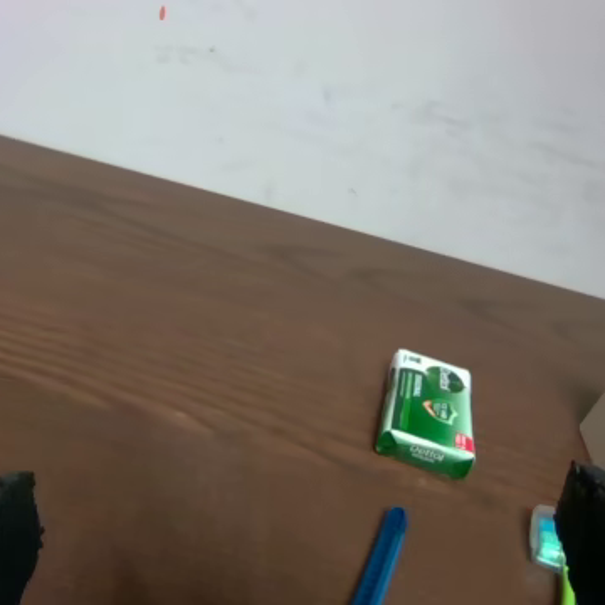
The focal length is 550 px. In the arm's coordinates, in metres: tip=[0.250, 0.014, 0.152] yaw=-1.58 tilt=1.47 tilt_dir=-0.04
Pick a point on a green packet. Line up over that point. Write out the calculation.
Green packet: pixel (424, 434)
Spot straight below the gripper: below the image
Gap right in the image ≈ 0.121 m
Gap up in the image ≈ 0.174 m
Image right, in the arm's axes = (cos(yaw), sin(yaw)) = (cos(-1.58), sin(-1.58)) = (-0.009, -1.000)
Image up, in the arm's axes = (-sin(yaw), cos(yaw)) = (1.000, -0.009)
Move = gap right · image right + gap up · image up = 0.121 · (-0.009, -1.000) + 0.174 · (1.000, -0.009) = (0.173, -0.123) m
Target = tip + move = (0.250, 0.014) + (0.173, -0.123) = (0.423, -0.109) m
Length of the move = √(0.173² + (-0.123)²) = 0.212 m
Lined up to begin with (within 0.02 m)? 0.212 ≥ 0.02, so no
